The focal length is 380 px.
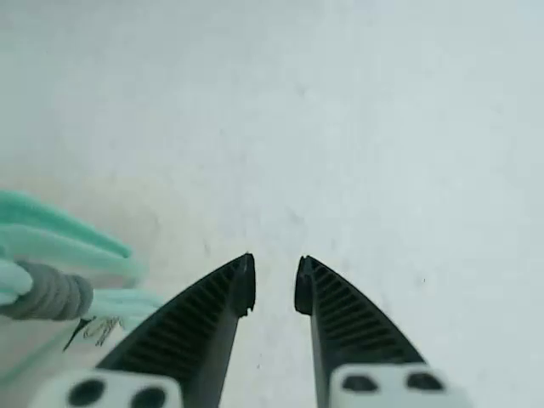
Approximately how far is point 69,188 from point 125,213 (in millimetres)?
53

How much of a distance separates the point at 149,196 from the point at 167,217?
0.078 ft

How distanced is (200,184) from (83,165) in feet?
0.32

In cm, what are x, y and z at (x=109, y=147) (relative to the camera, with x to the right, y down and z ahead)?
(-14.5, -4.8, 32.5)

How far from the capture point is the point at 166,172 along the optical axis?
31.7 centimetres

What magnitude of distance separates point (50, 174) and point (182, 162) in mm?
107

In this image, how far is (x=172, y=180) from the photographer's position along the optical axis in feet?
1.03

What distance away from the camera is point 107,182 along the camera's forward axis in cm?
31.4

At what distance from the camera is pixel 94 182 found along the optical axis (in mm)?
314

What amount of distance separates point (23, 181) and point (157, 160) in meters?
0.11

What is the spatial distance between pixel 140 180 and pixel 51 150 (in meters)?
0.09

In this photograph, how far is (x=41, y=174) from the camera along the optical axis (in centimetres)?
31.6

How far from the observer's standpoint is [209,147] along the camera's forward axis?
32.6 cm

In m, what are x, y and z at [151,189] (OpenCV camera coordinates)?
(-0.105, -0.012, 0.311)

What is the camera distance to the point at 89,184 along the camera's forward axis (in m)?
0.31

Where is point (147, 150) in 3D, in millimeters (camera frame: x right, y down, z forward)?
(-113, -45, 324)

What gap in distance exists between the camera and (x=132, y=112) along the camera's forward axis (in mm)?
338

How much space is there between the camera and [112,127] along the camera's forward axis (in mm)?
333
